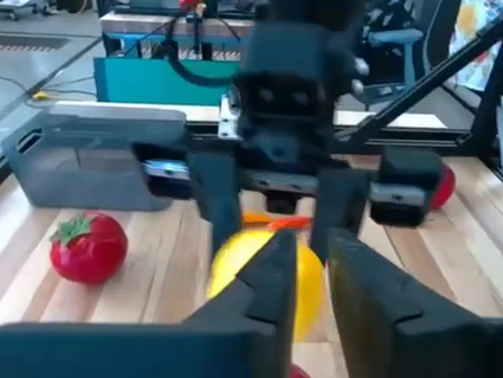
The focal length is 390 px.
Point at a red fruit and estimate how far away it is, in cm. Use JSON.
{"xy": [90, 241], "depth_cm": 34.9}
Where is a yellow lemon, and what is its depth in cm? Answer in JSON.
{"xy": [245, 243], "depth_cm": 16.3}
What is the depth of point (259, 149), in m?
0.229
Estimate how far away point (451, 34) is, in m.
3.522
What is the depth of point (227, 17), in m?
1.577
